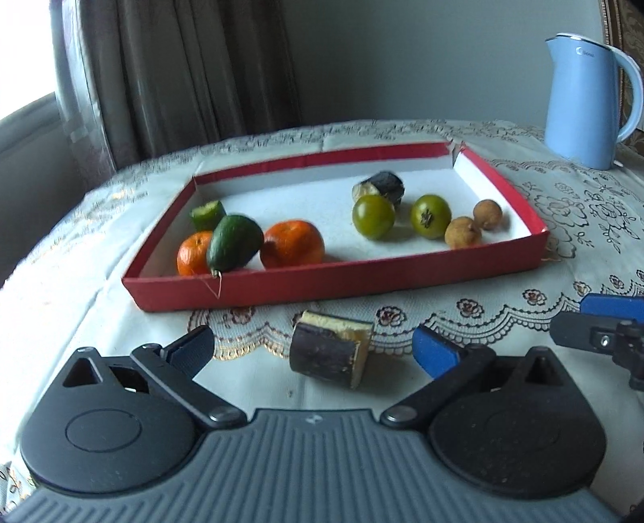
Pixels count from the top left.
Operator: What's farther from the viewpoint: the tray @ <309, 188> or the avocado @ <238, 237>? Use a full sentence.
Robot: Ranking the tray @ <309, 188> and the avocado @ <238, 237> by depth, the farther comes out as the tray.
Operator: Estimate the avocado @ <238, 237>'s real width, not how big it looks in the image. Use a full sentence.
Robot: For the avocado @ <238, 237>, the width is 1.1 in.
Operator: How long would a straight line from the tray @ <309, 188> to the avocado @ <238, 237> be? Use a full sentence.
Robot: The tray @ <309, 188> and the avocado @ <238, 237> sit about 6.2 in from each other.
